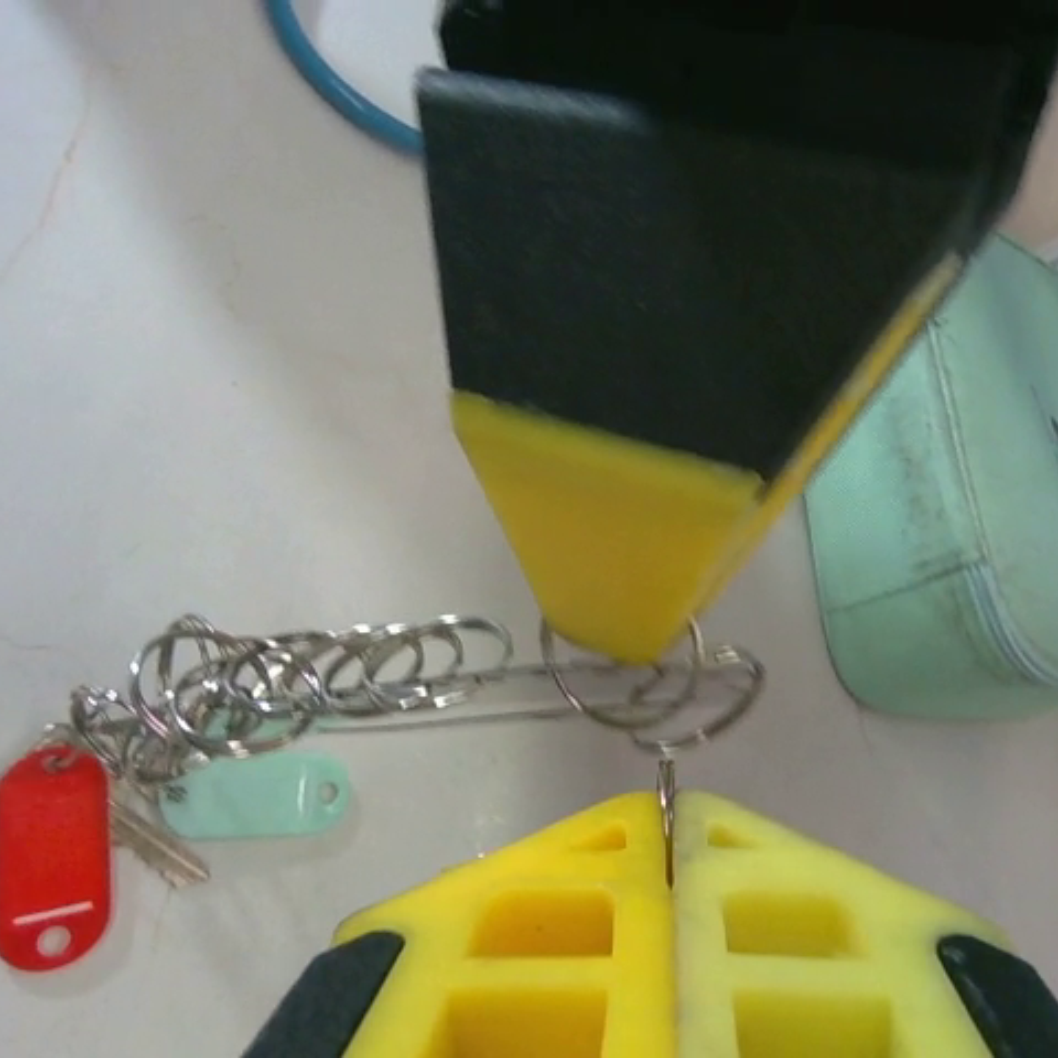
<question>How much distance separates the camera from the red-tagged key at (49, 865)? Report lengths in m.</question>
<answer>0.195 m.</answer>
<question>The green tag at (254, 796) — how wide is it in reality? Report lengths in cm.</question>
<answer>2.0 cm.</answer>
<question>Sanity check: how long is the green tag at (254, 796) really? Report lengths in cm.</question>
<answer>4.8 cm.</answer>
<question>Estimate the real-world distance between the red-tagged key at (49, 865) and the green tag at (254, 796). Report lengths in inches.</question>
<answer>1.9 in.</answer>
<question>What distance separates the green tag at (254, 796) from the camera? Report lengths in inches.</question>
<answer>9.1 in.</answer>
